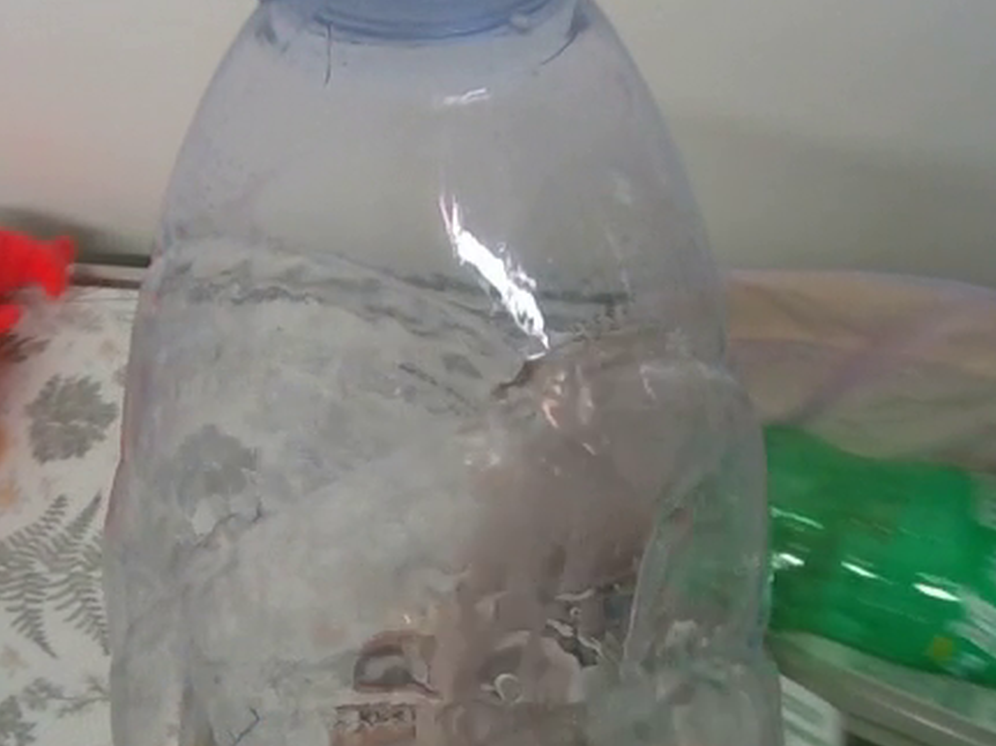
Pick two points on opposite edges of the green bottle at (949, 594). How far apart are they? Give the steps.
Actual span ≈ 5.6 cm
Edge pixels: (932, 671), (976, 475)
Span in pixels = √((976 - 932)² + (671 - 475)²) = 201 px
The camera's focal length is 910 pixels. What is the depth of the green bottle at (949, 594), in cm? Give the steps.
Depth = focal length · actual span / span in pixels = 910 · 5.6 / 201 = 25.4 cm
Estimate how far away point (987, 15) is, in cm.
42.4
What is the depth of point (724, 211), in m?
0.56
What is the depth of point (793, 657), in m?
0.26
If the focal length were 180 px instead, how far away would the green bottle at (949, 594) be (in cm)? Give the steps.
Depth = focal length · actual span / span in pixels = 180 · 5.6 / 201 = 5.0 cm
